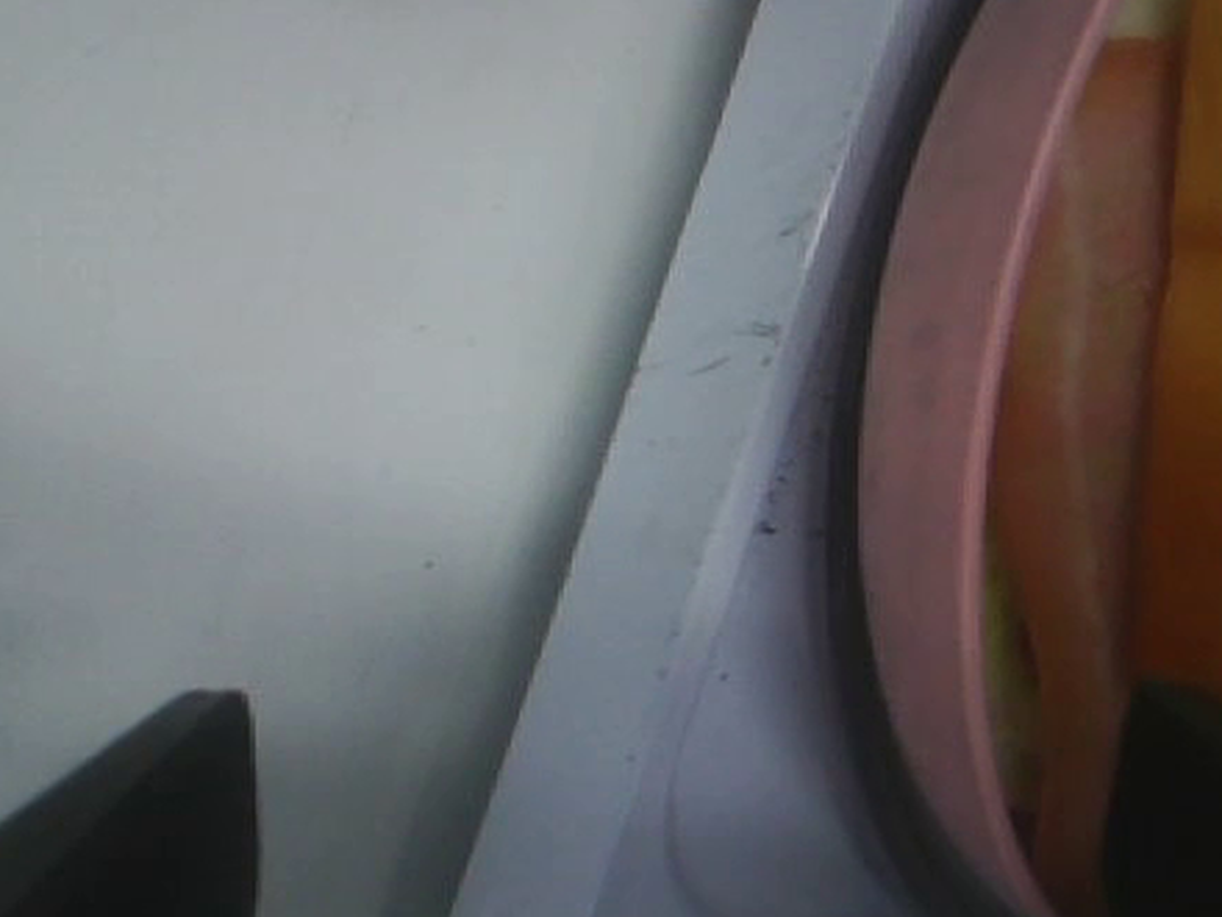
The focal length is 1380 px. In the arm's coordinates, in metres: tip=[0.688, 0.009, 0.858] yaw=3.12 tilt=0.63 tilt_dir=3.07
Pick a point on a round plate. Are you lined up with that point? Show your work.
Round plate: at (937, 454)
Where the gripper would land if it went straight down: (226, 409)
Offset right in the picture ~ 0.061 m
Offset up in the picture ~ 0.006 m (as if seen from straight overhead; perspective puts the point's pixel below the landing spot)
Picture right, in the arm's axes = (cos(yaw), sin(yaw)) = (cos(3.12), sin(3.12)) = (-1.000, 0.022)
Picture up, in the arm's axes = (-sin(yaw), cos(yaw)) = (-0.022, -1.000)
Move = offset right * picture right + offset up * picture up = 0.061 * (-1.000, 0.022) + 0.006 * (-0.022, -1.000) = (-0.061, -0.005) m
Target = tip + move = (0.688, 0.009) + (-0.061, -0.005) = (0.627, 0.004) m
Distance to move = sqrt((-0.061)**2 + (-0.005)**2) = 0.061 m
Lined up (within 0.02 m)? 0.061 >= 0.02, so no
